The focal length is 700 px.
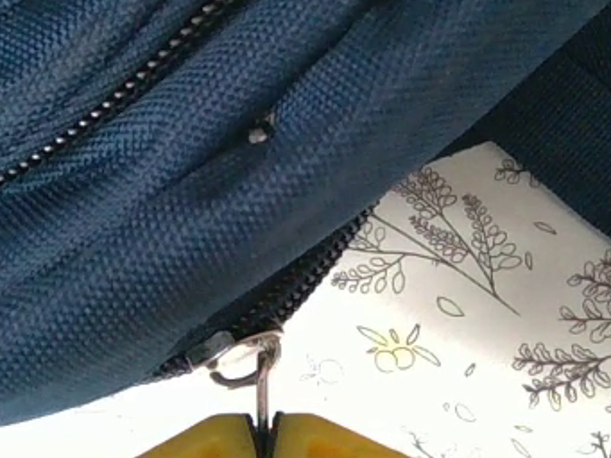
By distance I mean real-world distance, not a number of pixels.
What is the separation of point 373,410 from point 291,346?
2.3 cm

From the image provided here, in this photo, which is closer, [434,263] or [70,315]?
[70,315]

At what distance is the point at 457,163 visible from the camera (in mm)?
160

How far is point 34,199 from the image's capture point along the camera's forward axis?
87 mm

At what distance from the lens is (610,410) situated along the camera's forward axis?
0.158m

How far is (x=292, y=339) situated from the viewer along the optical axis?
16.4 centimetres

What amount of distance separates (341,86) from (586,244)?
0.098m

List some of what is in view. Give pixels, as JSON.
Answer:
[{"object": "bag", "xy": [124, 25]}]

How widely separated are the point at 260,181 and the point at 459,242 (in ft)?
0.288

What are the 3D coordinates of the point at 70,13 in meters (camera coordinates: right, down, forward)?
(-0.027, -0.024, 0.076)

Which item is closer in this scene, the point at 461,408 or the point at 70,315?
the point at 70,315

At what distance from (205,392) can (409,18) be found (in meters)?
0.113

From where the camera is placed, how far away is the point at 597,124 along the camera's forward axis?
0.501 feet

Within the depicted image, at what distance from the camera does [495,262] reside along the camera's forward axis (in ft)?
0.524

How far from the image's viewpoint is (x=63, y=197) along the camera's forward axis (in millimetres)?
86

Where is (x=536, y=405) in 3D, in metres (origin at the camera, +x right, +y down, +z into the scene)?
(0.050, 0.038, 0.159)

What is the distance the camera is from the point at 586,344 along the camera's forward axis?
0.158 m

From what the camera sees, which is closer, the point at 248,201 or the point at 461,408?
the point at 248,201
